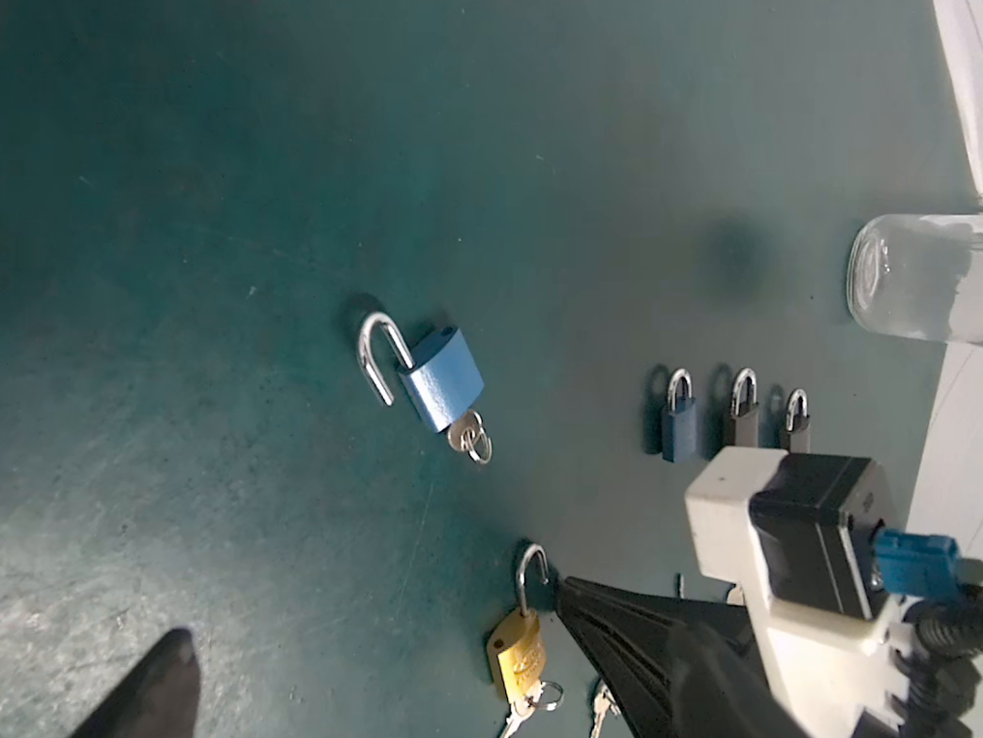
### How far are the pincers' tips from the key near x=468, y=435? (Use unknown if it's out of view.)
About 137 millimeters from the key near x=468, y=435.

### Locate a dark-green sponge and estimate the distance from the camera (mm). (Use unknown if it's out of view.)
unknown

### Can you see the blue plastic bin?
No

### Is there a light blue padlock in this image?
Yes

